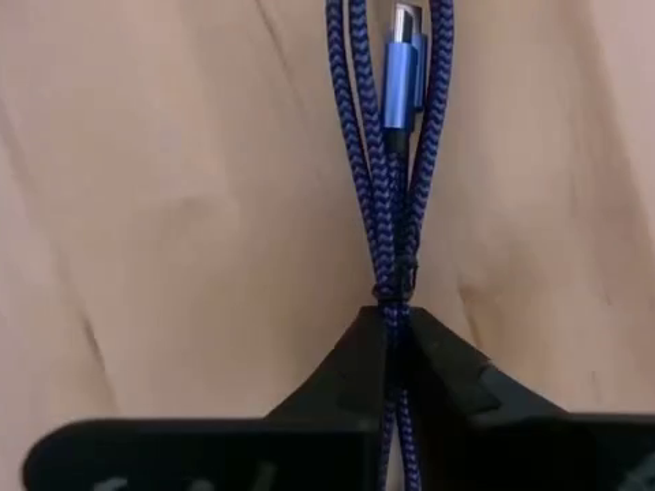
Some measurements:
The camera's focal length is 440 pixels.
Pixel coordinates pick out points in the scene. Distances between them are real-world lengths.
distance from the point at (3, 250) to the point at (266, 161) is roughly 0.070m
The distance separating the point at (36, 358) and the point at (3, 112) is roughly 0.062m.
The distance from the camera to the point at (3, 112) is 0.114m.
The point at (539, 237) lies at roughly 0.107m from the camera.
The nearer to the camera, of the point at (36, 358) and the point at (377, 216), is the point at (377, 216).
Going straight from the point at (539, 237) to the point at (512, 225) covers 0.008m.
